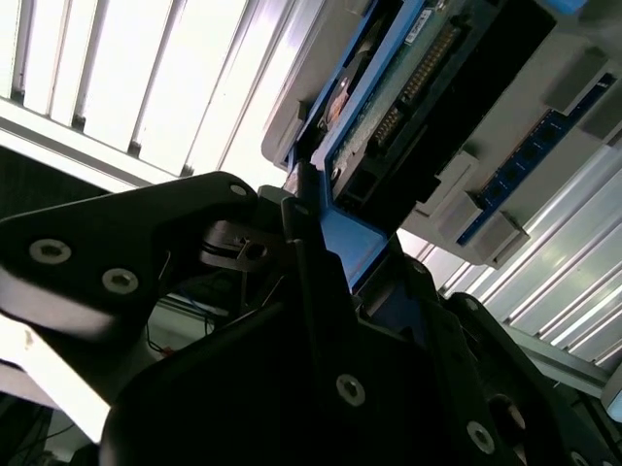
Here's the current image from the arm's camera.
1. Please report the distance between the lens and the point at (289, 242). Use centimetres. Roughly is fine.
10 cm
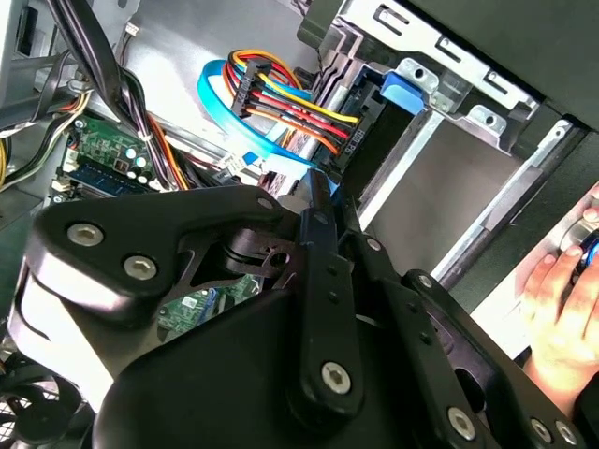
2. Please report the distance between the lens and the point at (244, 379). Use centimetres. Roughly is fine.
7 cm
